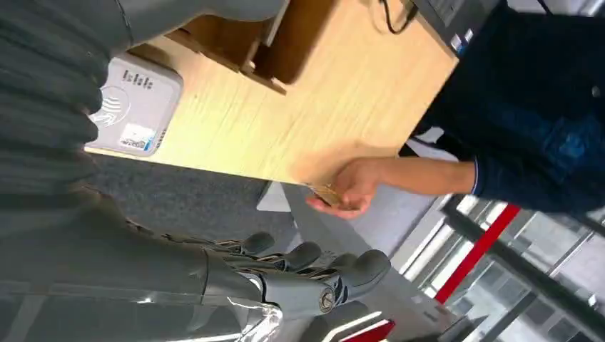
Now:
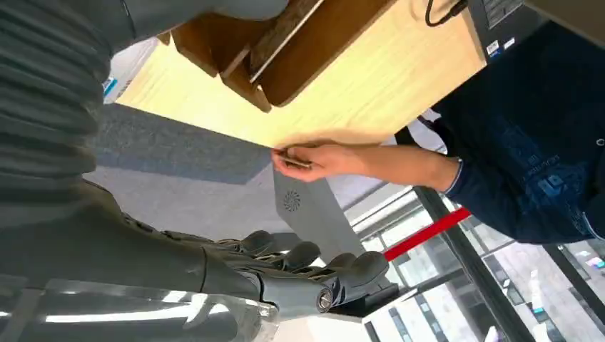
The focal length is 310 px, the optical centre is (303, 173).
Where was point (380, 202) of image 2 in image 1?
[419, 249]
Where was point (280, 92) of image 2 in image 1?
[286, 75]
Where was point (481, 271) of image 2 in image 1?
[556, 292]
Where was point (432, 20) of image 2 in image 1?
[395, 28]
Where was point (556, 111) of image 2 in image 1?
[541, 80]
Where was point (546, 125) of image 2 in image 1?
[538, 95]
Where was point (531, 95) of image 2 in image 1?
[512, 76]
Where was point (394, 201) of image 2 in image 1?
[432, 245]
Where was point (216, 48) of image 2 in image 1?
[228, 52]
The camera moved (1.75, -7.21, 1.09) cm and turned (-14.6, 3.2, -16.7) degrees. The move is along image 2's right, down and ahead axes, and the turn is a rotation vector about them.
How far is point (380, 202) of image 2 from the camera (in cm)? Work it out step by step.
In image 1: (419, 249)
Lens distortion: small
Corrected for the turn = (419, 249) rotated by (14.6, -3.2, 16.7) degrees = (382, 195)
Parallax in y = 195 - 202 = -7 px, too small to triangulate
Estimated depth: about 354.6 cm
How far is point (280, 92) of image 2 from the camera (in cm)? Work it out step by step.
In image 1: (286, 75)
Lens distortion: small
Corrected for the turn = (286, 75) rotated by (14.6, -3.2, 16.7) degrees = (311, -25)
Parallax in y = -25 - 92 = -117 px
Pixels from centre = -25 - 173 = -198 px
Depth = (focal length * move down - pixels from centre * move ahead) / parallax = (310 * (-7.21) - (-198) * 1.09) / (-117) = (-2235.1 - (-215.82)) / (-117) = -2019.28 / (-117) = 17.3 cm
